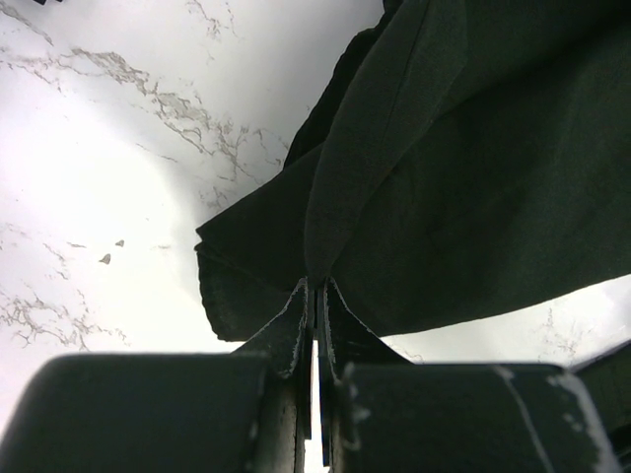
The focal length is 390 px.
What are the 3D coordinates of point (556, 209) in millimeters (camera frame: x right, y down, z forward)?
(123, -15, 199)

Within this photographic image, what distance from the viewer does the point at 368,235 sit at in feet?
0.677

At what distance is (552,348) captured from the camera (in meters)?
0.256

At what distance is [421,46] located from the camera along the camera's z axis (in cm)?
13.9

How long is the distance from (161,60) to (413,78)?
0.391 ft

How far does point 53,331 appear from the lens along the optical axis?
229 mm

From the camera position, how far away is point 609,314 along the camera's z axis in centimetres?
24.9

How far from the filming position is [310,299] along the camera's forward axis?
11.7cm

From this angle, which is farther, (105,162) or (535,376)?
(105,162)

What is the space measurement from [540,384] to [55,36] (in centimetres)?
22.6

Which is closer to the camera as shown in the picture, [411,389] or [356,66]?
[411,389]

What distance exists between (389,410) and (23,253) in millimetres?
247

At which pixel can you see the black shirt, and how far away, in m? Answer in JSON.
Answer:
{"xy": [473, 168], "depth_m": 0.199}

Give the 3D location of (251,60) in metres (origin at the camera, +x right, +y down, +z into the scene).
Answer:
(-0.033, -0.085, 0.183)

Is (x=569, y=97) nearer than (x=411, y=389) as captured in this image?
No

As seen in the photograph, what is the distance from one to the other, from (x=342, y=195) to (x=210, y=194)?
0.090 meters

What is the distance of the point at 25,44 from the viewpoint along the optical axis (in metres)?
0.176

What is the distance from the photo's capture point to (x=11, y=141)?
19.0 cm
